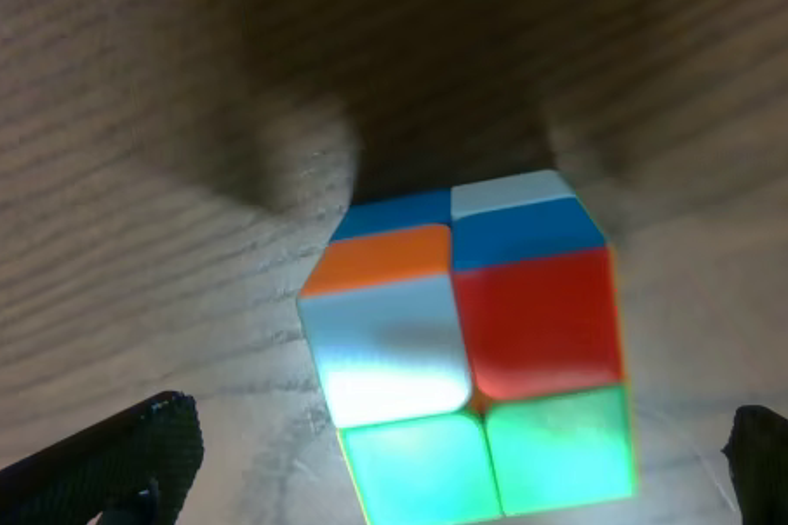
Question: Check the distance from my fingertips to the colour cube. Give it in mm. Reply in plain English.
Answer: It's 24 mm.

